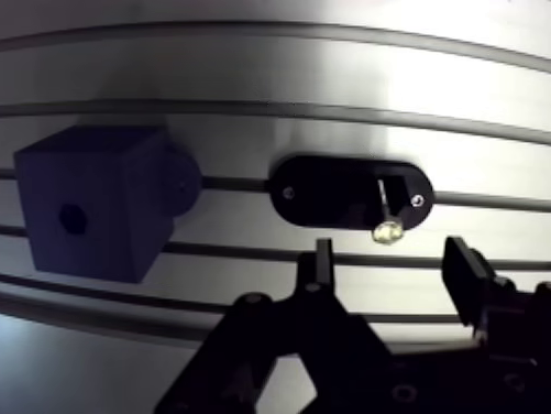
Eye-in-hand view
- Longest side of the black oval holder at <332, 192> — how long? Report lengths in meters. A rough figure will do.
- 0.11 m
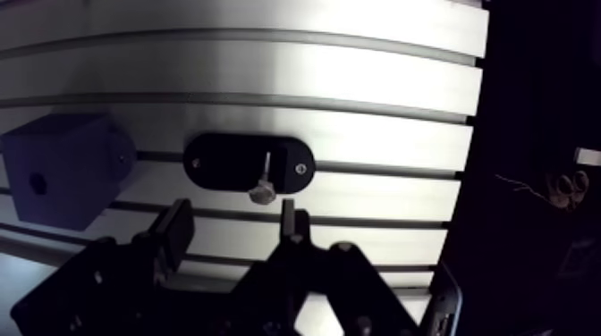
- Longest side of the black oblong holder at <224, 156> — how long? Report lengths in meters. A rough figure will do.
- 0.10 m
